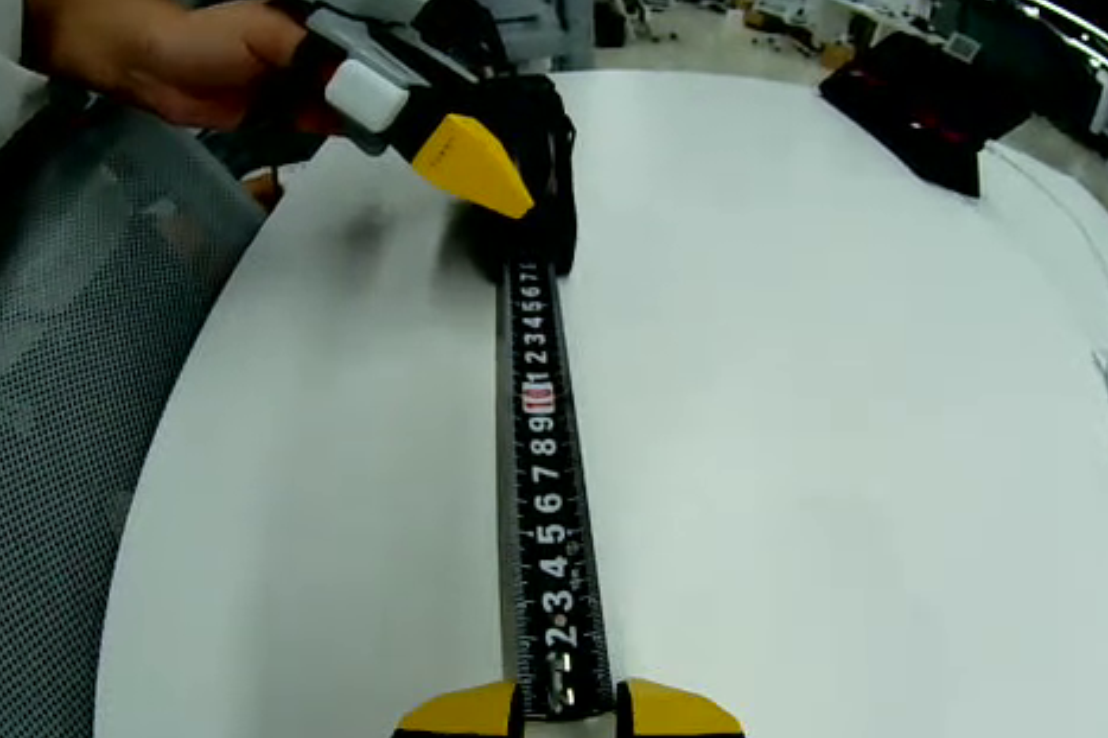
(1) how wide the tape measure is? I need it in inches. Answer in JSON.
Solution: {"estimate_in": 0.9}
